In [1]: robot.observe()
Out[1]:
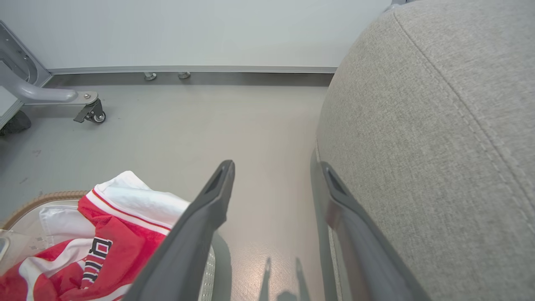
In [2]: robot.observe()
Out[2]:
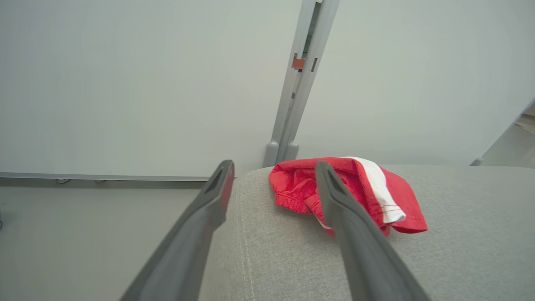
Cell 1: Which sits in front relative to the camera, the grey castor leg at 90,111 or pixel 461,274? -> pixel 461,274
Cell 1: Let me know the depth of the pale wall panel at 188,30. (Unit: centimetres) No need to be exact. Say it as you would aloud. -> fifty centimetres
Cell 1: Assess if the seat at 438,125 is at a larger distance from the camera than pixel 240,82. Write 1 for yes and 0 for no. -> 0
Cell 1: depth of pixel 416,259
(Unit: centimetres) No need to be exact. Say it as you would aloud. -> thirteen centimetres
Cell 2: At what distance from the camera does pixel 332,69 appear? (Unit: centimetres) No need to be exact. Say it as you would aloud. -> fifty-six centimetres
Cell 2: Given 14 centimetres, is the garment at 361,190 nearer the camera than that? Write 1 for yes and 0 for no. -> 0
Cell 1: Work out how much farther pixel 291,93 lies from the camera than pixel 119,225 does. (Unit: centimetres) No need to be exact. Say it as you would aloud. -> thirty-four centimetres
